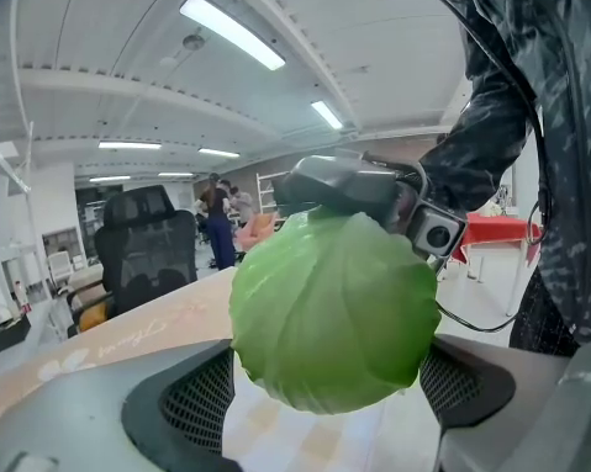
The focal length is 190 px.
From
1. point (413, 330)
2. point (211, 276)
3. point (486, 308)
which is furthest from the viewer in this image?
point (486, 308)

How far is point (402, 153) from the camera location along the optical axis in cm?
381.5

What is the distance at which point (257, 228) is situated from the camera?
142.55 inches

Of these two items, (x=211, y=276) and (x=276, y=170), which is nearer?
(x=211, y=276)

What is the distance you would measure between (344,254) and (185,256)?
39.21 inches

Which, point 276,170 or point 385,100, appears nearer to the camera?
point 385,100

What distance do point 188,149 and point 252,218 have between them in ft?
9.19

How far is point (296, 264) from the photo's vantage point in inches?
2.68

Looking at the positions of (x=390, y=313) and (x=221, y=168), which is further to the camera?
(x=221, y=168)

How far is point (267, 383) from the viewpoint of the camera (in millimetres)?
64

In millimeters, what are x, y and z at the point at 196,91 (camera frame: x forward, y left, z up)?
(2409, 1614, 2265)

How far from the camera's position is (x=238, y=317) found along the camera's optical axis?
0.07 m

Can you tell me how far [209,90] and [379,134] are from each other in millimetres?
3683

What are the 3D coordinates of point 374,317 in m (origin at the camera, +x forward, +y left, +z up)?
(0.057, -0.026, -0.028)

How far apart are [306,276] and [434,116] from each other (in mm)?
5124

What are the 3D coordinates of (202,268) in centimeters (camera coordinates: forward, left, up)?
(338.7, 176.4, -59.6)

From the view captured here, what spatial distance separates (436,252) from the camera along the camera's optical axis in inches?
4.59

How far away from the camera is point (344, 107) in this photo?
2.99m

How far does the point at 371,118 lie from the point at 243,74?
292.4 centimetres

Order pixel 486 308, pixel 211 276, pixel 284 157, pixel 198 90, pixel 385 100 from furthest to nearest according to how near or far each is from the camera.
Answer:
pixel 284 157 > pixel 385 100 > pixel 198 90 > pixel 486 308 > pixel 211 276

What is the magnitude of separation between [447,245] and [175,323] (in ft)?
1.56

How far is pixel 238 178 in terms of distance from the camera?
5.62 meters

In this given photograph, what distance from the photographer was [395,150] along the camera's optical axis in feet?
12.76
